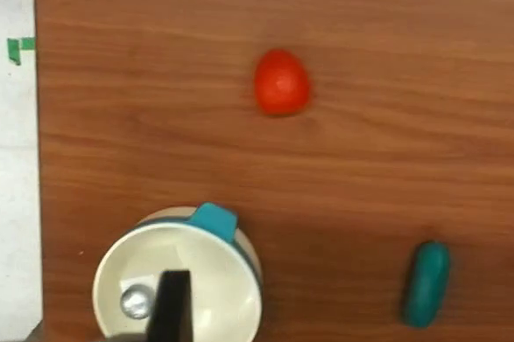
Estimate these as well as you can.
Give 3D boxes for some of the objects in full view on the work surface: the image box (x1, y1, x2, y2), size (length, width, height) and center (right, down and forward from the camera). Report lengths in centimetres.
- red tomato: [254, 49, 311, 115]; [4.3, 3.8, 4.0]; [1.7, -6.3, 46.3] cm

